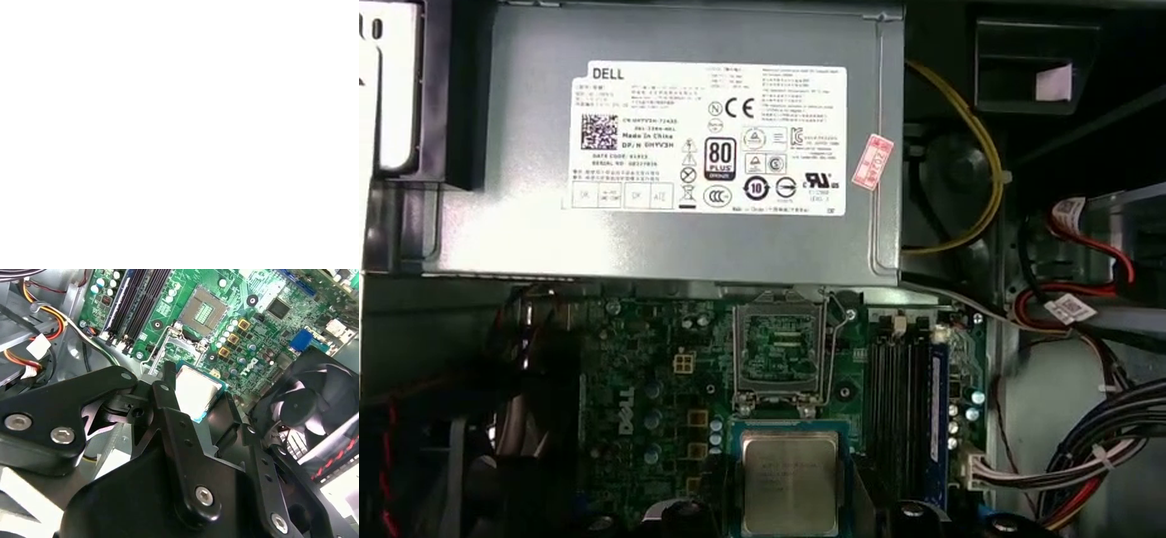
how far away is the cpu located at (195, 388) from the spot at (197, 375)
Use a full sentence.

In the real scene, the spot at (197, 375) and the cpu located at (195, 388) are separated by 0.9 centimeters, point to point.

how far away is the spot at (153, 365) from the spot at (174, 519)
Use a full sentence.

In the real scene, the spot at (174, 519) and the spot at (153, 365) are separated by 22.8 centimeters, point to point.

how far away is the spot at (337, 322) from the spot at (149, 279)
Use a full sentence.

In the real scene, the spot at (149, 279) and the spot at (337, 322) are separated by 19.6 centimeters, point to point.

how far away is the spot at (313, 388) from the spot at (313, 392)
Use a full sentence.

In the real scene, the spot at (313, 392) and the spot at (313, 388) are separated by 1.2 centimeters, point to point.

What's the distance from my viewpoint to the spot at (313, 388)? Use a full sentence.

The camera is separated from the spot at (313, 388) by 19.2 centimeters.

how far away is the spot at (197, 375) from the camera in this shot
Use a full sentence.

The image puts the spot at (197, 375) at a depth of 14.6 centimeters.

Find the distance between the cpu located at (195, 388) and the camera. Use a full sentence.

The cpu located at (195, 388) sits 15.0 centimeters from the camera.

